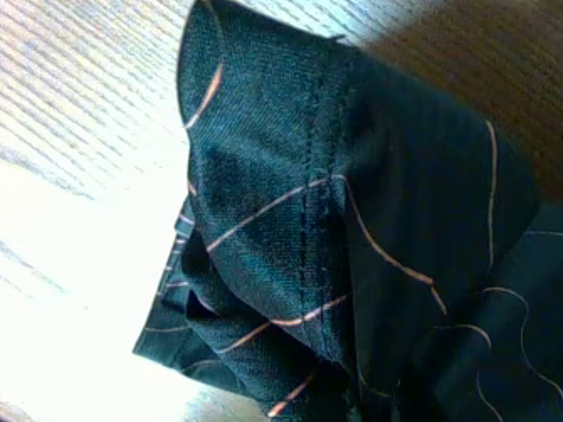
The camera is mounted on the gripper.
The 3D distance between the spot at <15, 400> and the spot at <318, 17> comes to 31 cm.
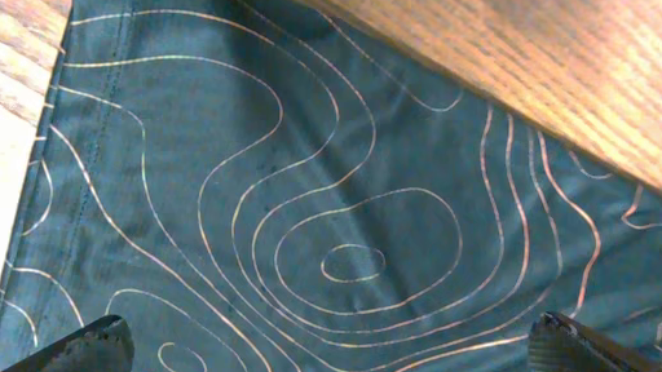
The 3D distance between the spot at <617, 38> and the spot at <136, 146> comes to 21 cm.
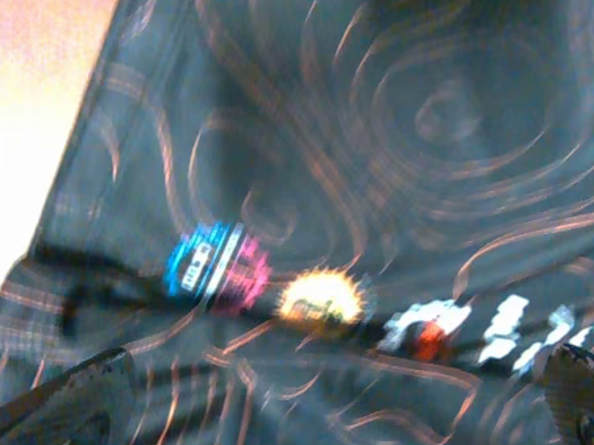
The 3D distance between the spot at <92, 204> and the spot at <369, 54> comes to 13 cm.
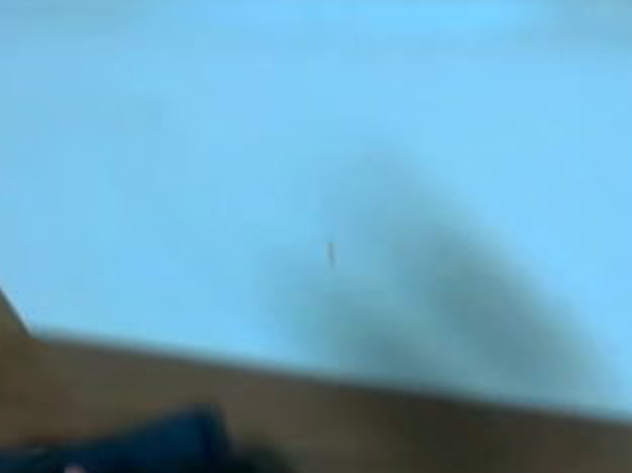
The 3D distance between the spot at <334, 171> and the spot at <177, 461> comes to 27 cm.
